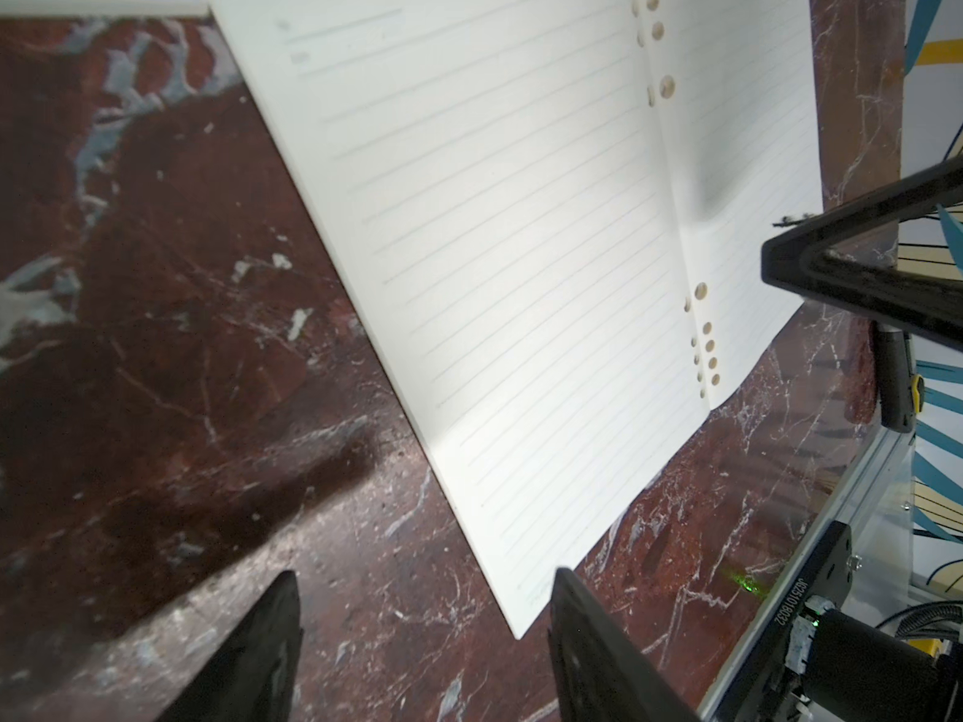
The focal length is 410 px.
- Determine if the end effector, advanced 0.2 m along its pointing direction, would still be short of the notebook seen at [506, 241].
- no
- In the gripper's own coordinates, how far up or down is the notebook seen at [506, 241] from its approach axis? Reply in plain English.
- Jog 0.056 m up.
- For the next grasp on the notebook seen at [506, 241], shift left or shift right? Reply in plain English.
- It's right for the notebook seen at [506, 241].
